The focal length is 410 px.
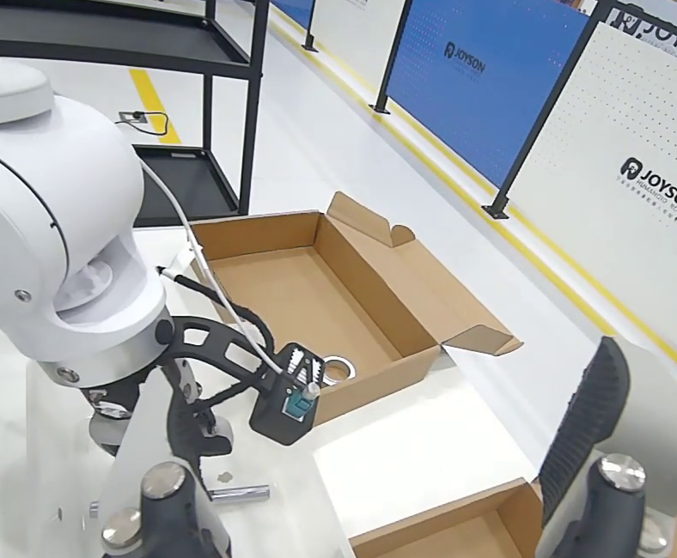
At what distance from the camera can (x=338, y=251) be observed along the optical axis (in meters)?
0.671

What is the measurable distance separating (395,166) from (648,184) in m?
1.200

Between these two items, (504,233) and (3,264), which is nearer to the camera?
(3,264)

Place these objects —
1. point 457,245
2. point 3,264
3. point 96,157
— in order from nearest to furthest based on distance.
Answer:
point 3,264 → point 96,157 → point 457,245

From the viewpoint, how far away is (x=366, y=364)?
54.9 centimetres

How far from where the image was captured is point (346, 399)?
46.6 cm

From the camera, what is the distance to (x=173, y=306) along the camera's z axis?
0.562 m

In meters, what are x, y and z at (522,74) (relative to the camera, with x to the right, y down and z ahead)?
(0.874, -0.976, 1.977)

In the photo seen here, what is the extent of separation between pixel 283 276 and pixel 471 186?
1842 millimetres

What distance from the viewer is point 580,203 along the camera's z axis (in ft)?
5.866

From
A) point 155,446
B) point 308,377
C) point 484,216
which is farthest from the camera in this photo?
point 484,216

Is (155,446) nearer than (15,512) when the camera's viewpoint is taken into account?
Yes

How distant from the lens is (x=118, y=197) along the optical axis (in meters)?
0.225

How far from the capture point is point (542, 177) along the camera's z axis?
1.929 m

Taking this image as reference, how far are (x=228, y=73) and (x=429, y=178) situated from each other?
157.7 cm

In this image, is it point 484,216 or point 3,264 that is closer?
point 3,264

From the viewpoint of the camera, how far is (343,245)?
25.90 inches

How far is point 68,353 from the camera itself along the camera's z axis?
226 millimetres

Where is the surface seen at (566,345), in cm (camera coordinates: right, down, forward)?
(86.9, 26.8, 148.6)

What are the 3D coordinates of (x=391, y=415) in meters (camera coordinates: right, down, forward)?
(0.062, 0.173, 0.494)

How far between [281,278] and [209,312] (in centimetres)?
12.1

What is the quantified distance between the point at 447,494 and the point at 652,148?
1748 millimetres

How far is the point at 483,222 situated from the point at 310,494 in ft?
6.296
